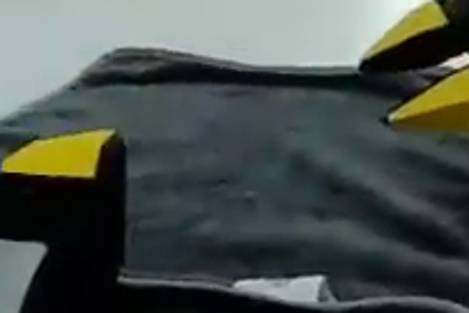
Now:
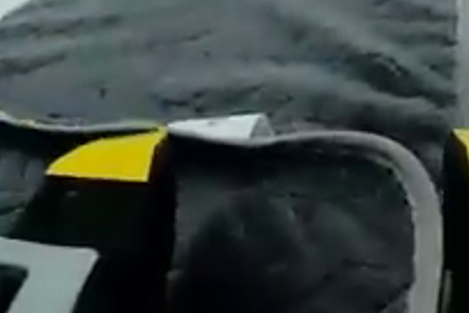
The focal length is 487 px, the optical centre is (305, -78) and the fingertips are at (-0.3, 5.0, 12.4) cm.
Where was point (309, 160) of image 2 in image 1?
out of view
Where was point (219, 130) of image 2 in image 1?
[287, 292]
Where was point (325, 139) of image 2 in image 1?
[396, 304]
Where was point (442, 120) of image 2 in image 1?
out of view
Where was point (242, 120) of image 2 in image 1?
[306, 282]
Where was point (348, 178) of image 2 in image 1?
out of view
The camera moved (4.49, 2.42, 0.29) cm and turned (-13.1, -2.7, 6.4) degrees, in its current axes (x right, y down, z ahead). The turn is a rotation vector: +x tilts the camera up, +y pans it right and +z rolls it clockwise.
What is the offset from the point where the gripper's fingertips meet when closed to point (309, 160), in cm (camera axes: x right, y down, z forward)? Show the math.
Same point in image 1: out of view, so can't triangulate
Depth ~ 14.6 cm
Right of the camera ~ 0.1 cm
Down from the camera ~ 7.8 cm
From the fingertips = (right, down, depth) - fingertips = (0.1, 7.8, 14.6) - (-0.3, 5.0, 12.4) = (0.4, 2.8, 2.2) cm
Between the fingers? no
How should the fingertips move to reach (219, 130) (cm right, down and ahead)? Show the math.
Same point in image 1: (287, 292)
Lens distortion: too large to triangulate
Depth ~ 15.9 cm
Right of the camera ~ -3.0 cm
Down from the camera ~ 7.3 cm
From the fingertips = (right, down, depth) - fingertips = (-3.0, 7.3, 15.9) - (-0.3, 5.0, 12.4) = (-2.7, 2.3, 3.5) cm
Between the fingers? no
